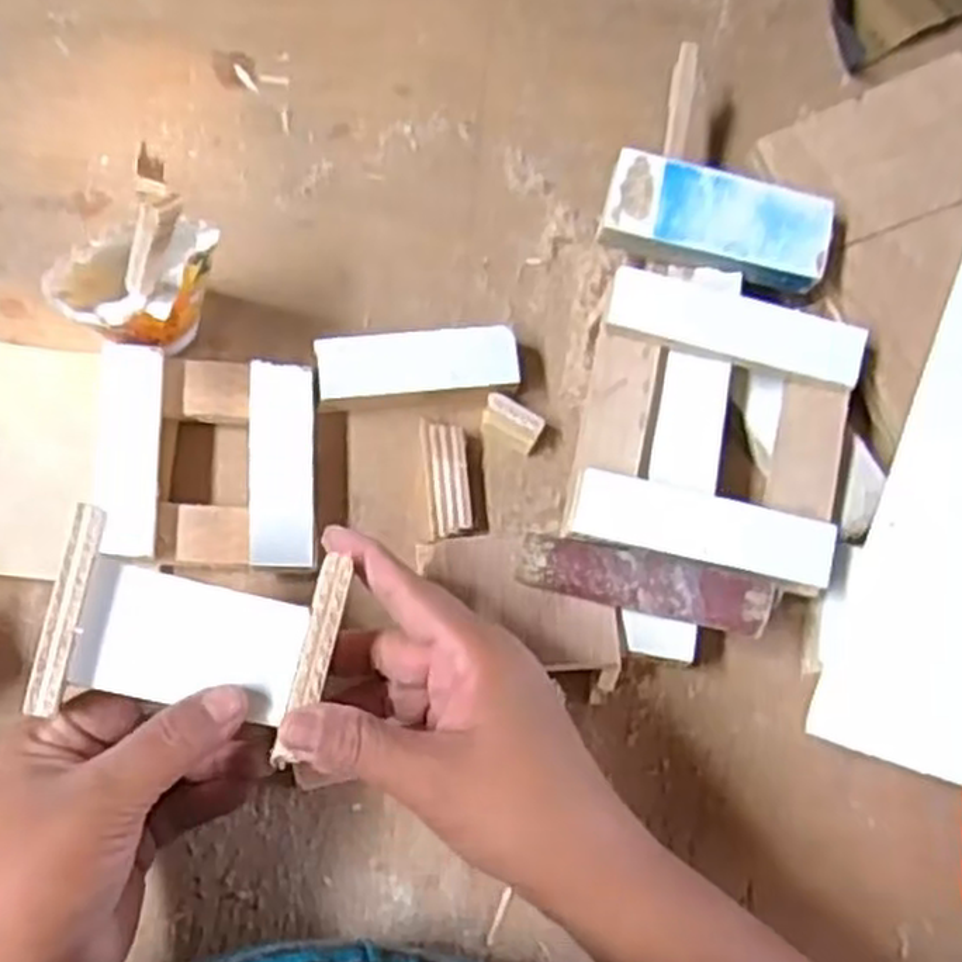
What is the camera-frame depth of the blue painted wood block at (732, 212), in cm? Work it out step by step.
Opposite edges: (607, 193), (831, 254)
Real size across the view: about 9.8 cm
Apparent size = sqrt((831 - 607)^2 + (254 - 193)^2) = 232 px
Focal length: about 990 px
Depth = focal length * real size / apparent size = 990 * 9.8 / 232 = 41.8 cm
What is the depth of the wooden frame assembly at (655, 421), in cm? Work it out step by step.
Opposite edges: (757, 298), (662, 618)
Real size across the view: about 14.2 cm
Apparent size = sqrt((757 - 662)^2 + (618 - 298)^2) = 334 px
Depth = focal length * real size / apparent size = 990 * 14.2 / 334 = 42.1 cm
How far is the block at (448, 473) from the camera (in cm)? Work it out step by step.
Opposite edges: (443, 421), (454, 537)
Real size across the view: about 5.1 cm
Apparent size = sqrt((454 - 443)^2 + (537 - 421)^2) = 117 px
Depth = focal length * real size / apparent size = 990 * 5.1 / 117 = 43.2 cm
